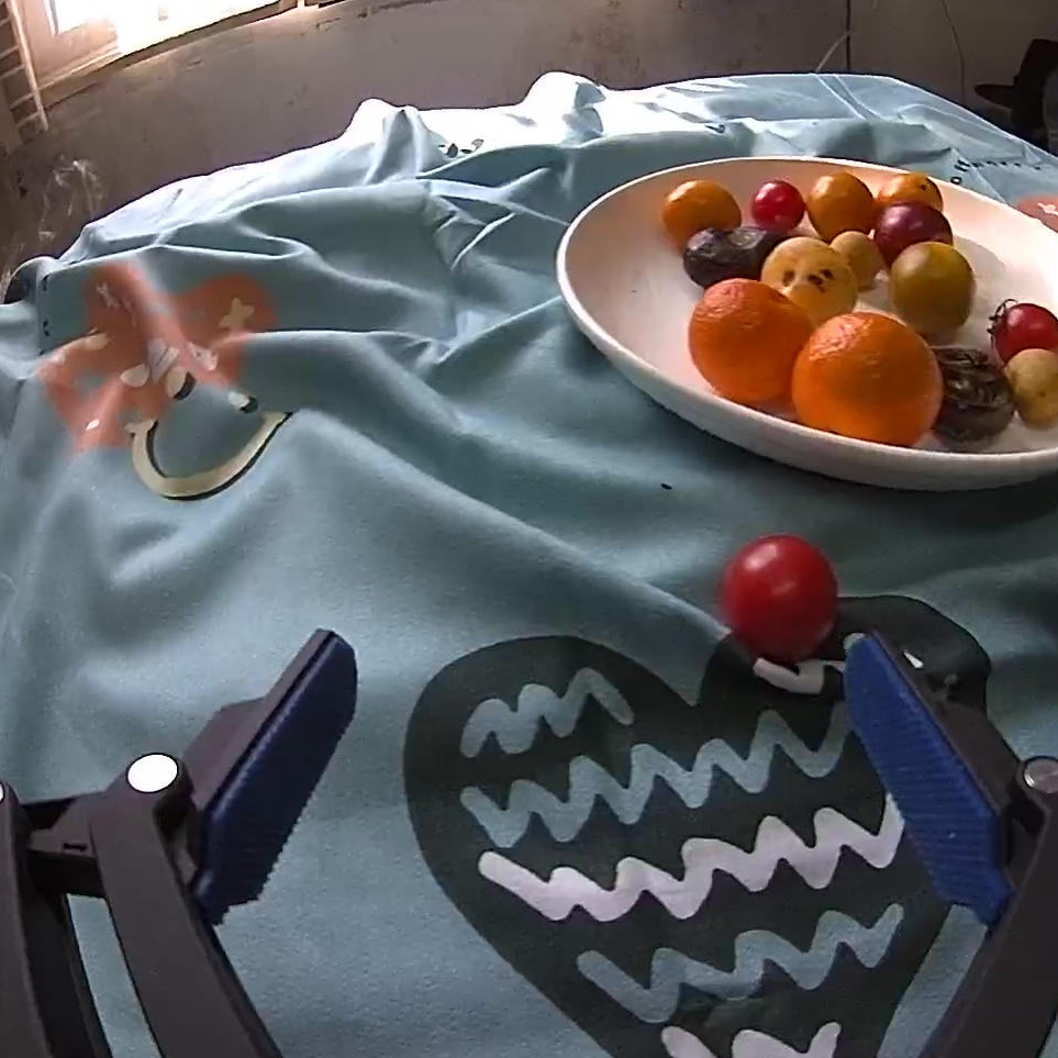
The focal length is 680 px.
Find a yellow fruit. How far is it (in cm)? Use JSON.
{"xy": [809, 270], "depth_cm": 24.0}
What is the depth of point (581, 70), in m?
0.976
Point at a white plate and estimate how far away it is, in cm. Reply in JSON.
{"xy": [626, 290], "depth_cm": 28.4}
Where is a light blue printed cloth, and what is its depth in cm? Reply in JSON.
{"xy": [596, 905], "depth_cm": 12.0}
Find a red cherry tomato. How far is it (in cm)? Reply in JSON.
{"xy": [778, 588], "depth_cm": 15.3}
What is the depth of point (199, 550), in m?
0.193
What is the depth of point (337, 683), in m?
0.097
